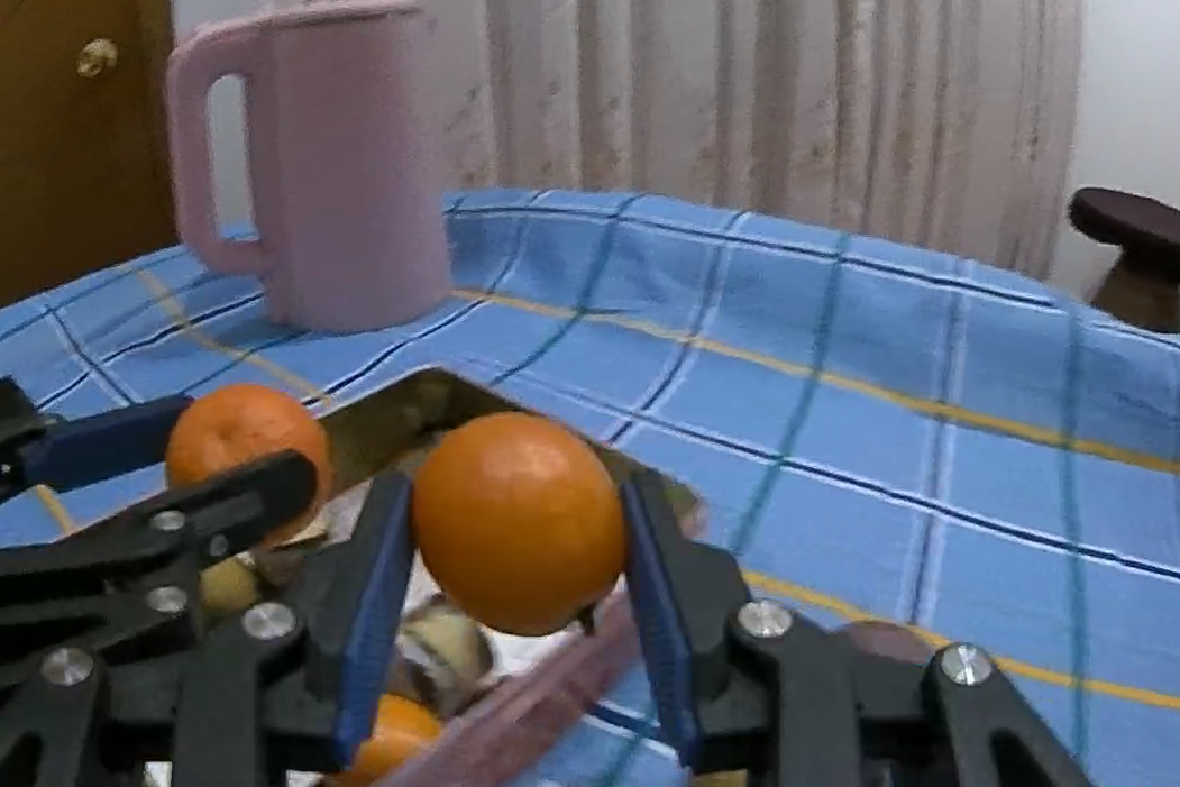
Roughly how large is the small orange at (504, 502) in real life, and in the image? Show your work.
Actual size ≈ 3.7 cm
Opposite edges: (449, 434), (587, 606)
Size in the image = √((587 − 449)² + (606 − 434)²) = 221 px
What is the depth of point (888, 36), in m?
1.328
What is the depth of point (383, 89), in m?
0.403
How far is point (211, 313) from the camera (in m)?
0.472
